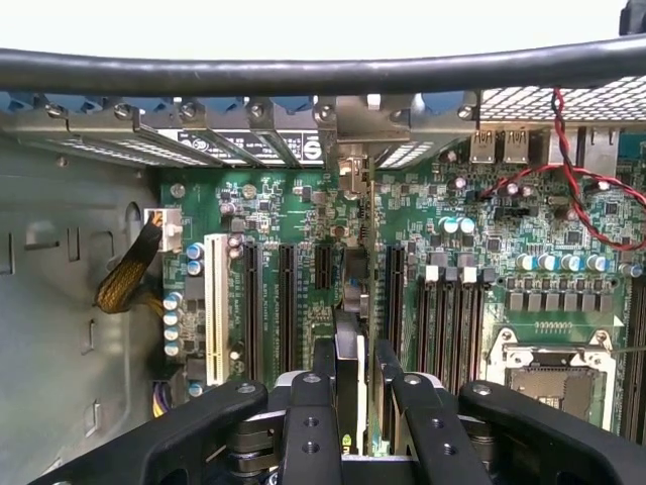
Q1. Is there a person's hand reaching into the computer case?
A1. No, there is no person's hand in the picture.

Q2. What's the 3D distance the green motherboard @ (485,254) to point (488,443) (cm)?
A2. 15.0 centimeters

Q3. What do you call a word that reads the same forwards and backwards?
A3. A word that reads the same in both directions is called a palindrome.

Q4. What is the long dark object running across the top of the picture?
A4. It is a thick cable.

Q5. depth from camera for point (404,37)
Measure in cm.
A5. 7.4 centimeters

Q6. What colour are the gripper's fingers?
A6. The gripper's fingers are black.

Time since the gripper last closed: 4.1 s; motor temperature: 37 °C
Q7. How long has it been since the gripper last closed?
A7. It has been 4.1 s since the gripper last closed.

